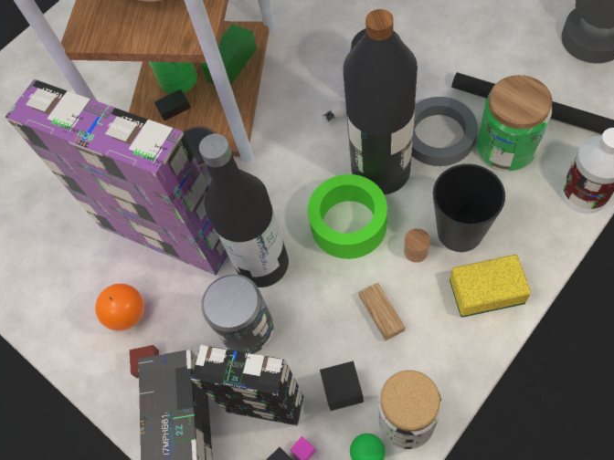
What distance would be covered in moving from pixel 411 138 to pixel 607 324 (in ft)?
3.160

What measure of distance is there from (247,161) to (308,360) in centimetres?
32.8

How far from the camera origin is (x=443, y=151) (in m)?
0.968

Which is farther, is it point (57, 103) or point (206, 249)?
point (206, 249)

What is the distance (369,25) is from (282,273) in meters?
0.366

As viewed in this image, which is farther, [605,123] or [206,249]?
[605,123]

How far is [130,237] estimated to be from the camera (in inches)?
38.29

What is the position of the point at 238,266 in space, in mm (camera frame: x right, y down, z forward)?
(-89, 47, 873)

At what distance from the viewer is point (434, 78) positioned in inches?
41.59

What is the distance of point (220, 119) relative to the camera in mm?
1047

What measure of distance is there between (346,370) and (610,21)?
630 millimetres

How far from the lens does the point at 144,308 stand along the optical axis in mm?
934

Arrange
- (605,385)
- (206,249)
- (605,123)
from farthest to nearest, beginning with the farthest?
(605,385), (605,123), (206,249)

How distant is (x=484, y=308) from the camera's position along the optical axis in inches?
33.88

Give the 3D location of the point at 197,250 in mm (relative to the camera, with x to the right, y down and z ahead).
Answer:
(-143, 27, 874)

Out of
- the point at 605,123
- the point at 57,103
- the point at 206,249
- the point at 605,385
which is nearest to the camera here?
the point at 57,103

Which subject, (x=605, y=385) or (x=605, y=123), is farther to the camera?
(x=605, y=385)

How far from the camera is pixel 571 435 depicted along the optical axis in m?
1.478

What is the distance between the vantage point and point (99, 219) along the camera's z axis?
960 millimetres

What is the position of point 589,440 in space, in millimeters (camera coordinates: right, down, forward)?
(628, 468, 1470)

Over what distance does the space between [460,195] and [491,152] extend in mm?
88

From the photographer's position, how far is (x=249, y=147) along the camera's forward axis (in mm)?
1000

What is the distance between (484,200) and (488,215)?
22 millimetres
